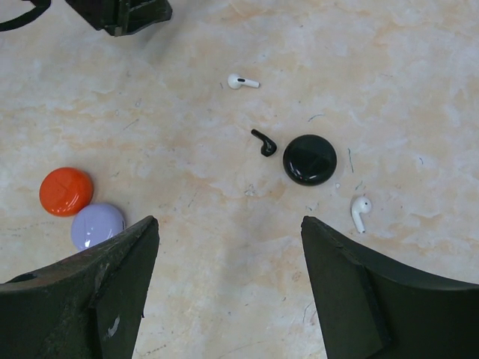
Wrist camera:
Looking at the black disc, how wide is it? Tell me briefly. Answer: A grasp on the black disc requires a jaw opening of about 1.9 inches.
